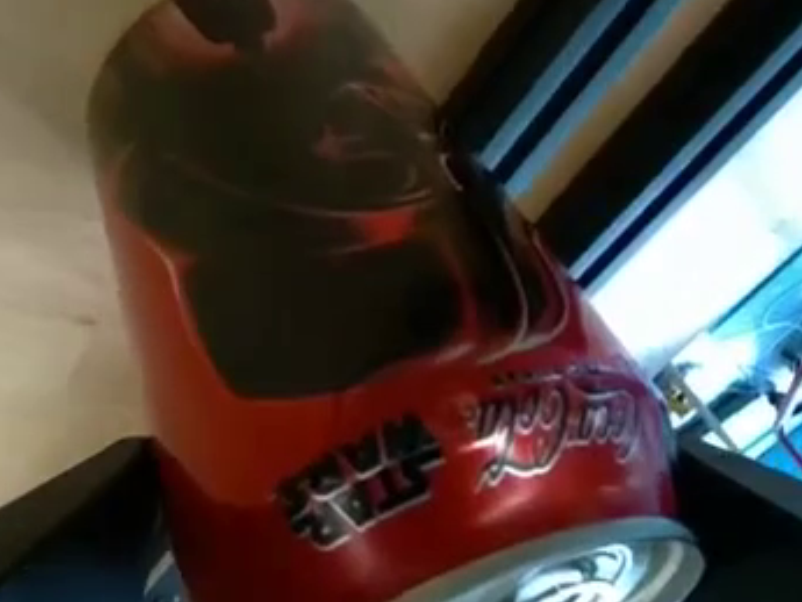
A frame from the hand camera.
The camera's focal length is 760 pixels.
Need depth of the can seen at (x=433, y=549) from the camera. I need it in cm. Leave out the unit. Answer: 7.0
